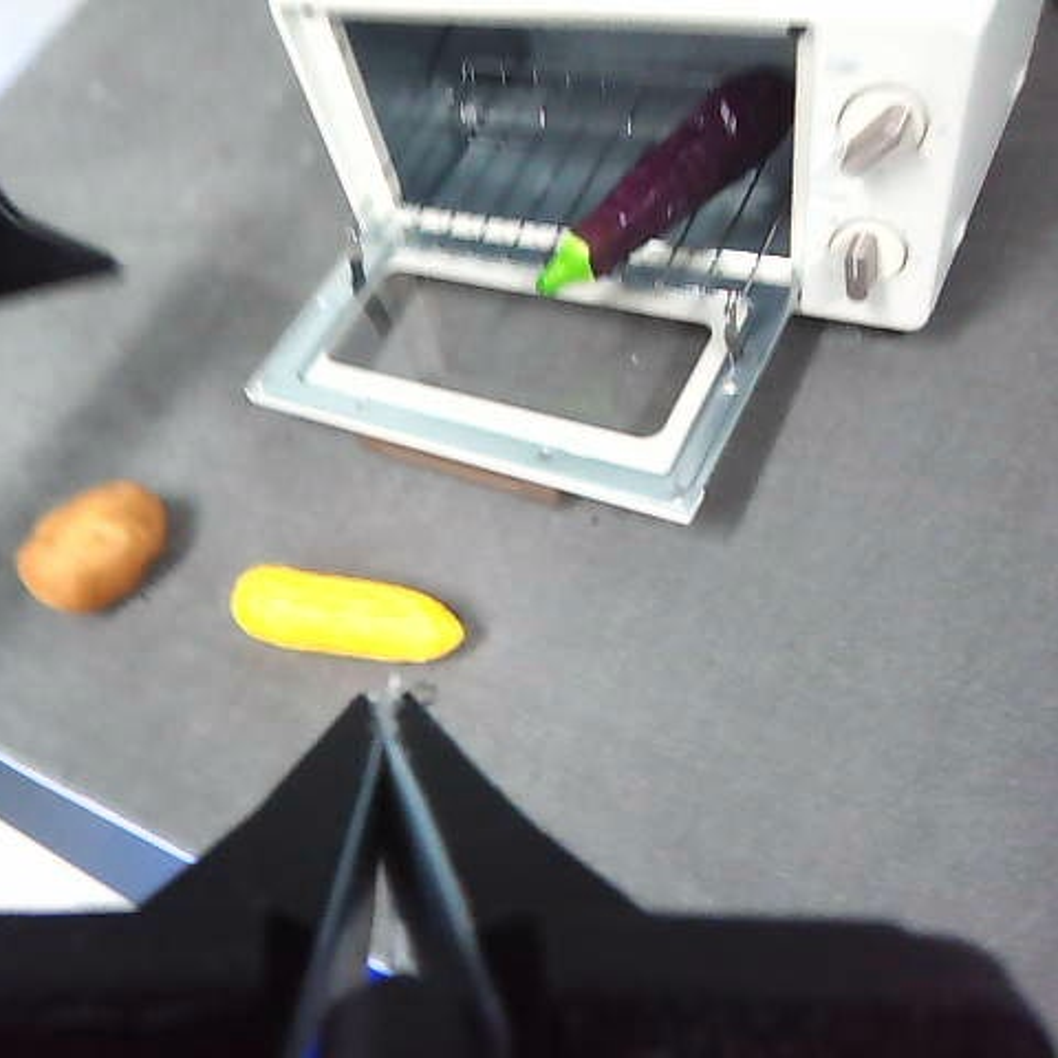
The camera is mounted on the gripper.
(1) Horizontal direction for moving the eggplant located at column 739, row 122 to the vegetable located at column 289, row 607? (left/right)
Solution: left
(2) is the vegetable located at column 289, row 607 down or up from the eggplant located at column 739, row 122 in the photo? one word answer
Solution: down
(3) In terms of width, is the vegetable located at column 289, row 607 smaller than 0.8 inches?
Solution: no
